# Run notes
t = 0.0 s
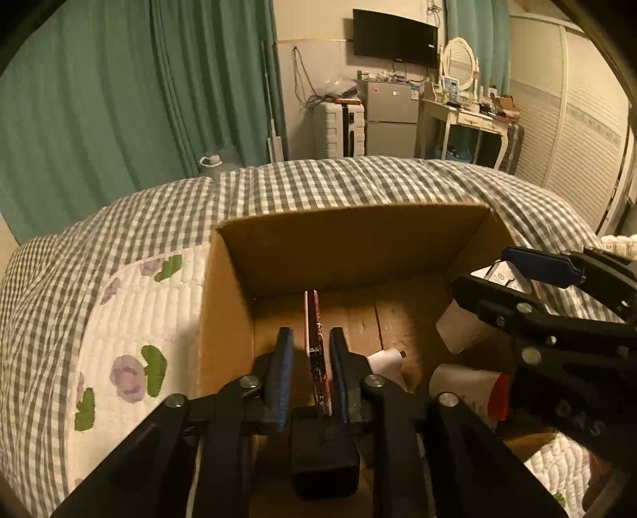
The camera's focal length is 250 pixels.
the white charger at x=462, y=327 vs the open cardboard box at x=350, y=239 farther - the open cardboard box
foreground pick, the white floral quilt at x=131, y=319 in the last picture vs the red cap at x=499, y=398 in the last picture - the red cap
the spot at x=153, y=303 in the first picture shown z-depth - 0.235 m
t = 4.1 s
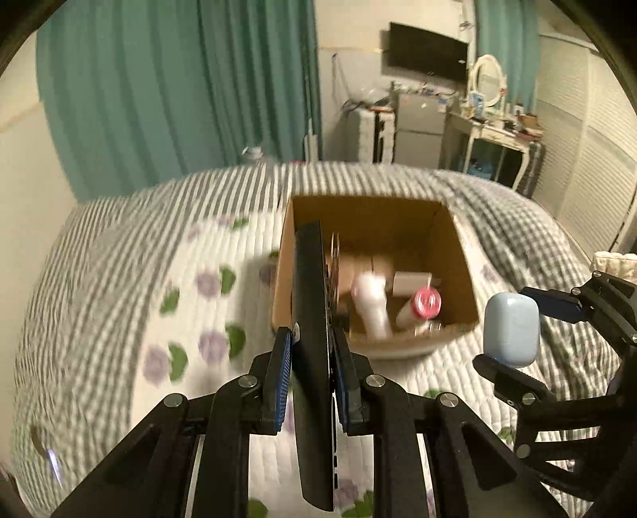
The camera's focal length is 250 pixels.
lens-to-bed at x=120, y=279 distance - 0.337 m
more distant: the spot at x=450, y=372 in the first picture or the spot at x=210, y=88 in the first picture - the spot at x=210, y=88 in the first picture
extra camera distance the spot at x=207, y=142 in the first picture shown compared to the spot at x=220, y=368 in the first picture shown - 1.601 m
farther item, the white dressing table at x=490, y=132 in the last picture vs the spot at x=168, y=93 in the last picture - the white dressing table at x=490, y=132 in the last picture
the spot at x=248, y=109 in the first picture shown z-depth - 1.619 m
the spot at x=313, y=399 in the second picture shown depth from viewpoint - 0.094 m
